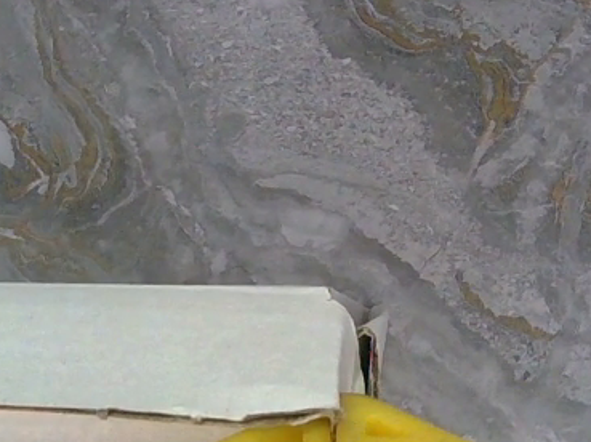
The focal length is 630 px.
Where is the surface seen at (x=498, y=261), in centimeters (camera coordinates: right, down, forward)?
(7.3, 1.5, 22.2)

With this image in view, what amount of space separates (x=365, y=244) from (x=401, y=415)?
0.475ft

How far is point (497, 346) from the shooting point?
220mm

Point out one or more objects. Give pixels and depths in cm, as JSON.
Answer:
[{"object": "box", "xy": [64, 349], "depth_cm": 10.2}]

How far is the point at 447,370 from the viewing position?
222mm

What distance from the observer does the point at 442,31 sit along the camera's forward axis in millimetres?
230

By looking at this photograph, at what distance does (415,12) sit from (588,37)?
6.4 cm

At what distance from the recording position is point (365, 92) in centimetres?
23.3

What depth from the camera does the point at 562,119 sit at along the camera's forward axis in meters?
0.222

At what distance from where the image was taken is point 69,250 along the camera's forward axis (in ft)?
0.805

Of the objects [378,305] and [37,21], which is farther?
[37,21]

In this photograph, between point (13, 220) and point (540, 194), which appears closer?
point (540, 194)

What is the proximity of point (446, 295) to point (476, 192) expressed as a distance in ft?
0.127

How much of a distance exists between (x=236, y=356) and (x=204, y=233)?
14.4 cm

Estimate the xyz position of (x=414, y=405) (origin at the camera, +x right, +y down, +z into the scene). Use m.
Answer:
(0.042, 0.066, 0.223)

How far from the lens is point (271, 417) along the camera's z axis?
87 millimetres

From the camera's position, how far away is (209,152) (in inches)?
9.45
